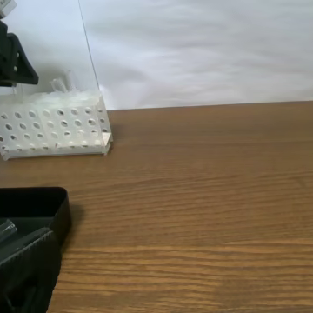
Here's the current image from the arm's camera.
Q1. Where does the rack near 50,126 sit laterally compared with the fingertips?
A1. left 23.6 cm

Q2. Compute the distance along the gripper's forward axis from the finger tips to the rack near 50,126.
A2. 34.2 cm

